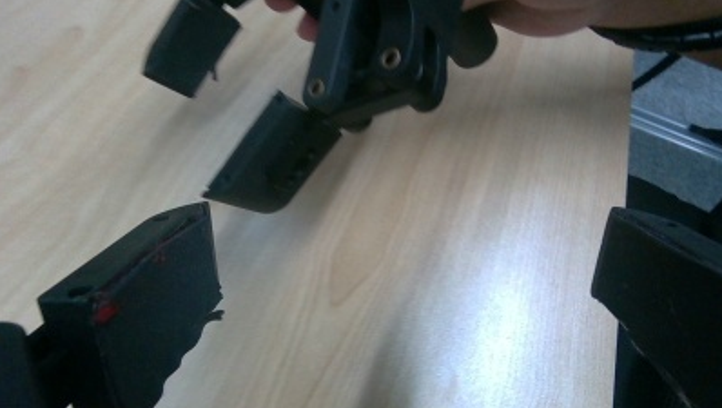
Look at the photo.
Prompt: Tell me the distance from the viewpoint to the spot at pixel (287, 303).
Response: roughly 17.4 cm

Prompt: From the camera, how far is the spot at pixel (229, 307)?
Response: roughly 17.2 cm

Prompt: Which is closer to where the photo was taken from, the spot at pixel (351, 42) or the spot at pixel (44, 205)?
Response: the spot at pixel (351, 42)

Prompt: What's the distance from my viewpoint to the spot at pixel (682, 158)?
Response: roughly 96.8 cm

Prompt: Distance between the spot at pixel (229, 307) and the spot at pixel (287, 303) please
Response: roughly 2.5 cm

Prompt: How far back from the lens is the spot at pixel (365, 204)?
Response: roughly 20.3 cm

